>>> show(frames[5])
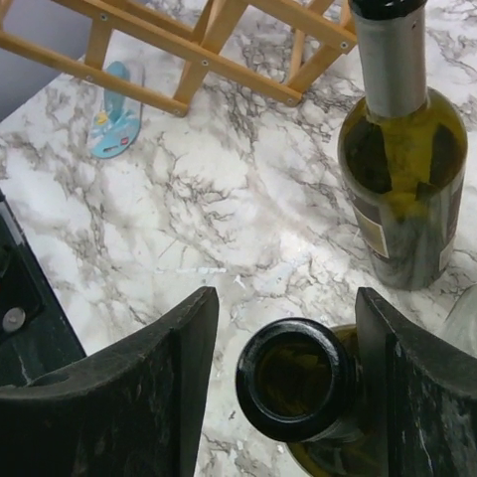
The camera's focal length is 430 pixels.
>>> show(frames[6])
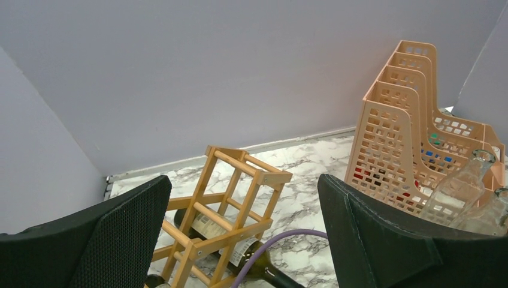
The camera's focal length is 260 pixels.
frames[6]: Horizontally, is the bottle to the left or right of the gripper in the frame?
right
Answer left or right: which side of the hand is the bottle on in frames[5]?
right
